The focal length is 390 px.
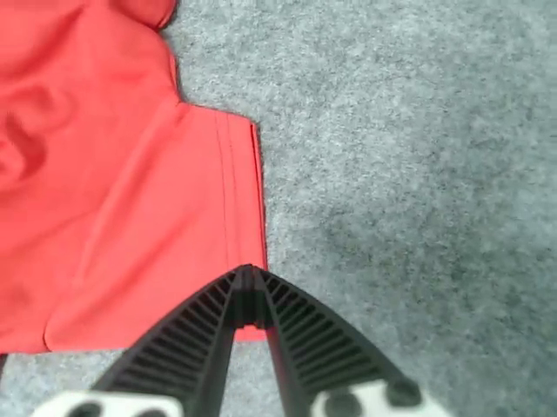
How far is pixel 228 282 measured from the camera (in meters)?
0.120

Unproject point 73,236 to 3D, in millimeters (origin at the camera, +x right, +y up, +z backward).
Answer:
(-99, -13, -192)

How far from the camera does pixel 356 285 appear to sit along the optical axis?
18.0cm

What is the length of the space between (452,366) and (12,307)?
20.4 cm

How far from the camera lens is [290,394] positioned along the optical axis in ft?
0.278

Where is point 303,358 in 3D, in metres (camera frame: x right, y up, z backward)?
(0.006, -0.033, -0.088)

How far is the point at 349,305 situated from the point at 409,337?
2.9 cm

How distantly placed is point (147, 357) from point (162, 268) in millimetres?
104

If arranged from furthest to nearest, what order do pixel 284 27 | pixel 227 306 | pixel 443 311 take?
pixel 284 27, pixel 443 311, pixel 227 306

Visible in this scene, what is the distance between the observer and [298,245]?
0.605ft

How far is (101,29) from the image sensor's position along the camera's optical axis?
17.9 centimetres

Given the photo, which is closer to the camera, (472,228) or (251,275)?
(251,275)

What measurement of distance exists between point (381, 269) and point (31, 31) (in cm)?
19.4

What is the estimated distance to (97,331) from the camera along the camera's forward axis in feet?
0.603

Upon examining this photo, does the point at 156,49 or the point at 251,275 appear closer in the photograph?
the point at 251,275

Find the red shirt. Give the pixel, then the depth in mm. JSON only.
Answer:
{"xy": [130, 200], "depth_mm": 191}

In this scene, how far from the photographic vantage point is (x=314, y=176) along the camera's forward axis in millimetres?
188

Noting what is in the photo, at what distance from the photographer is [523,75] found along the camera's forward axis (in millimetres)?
184
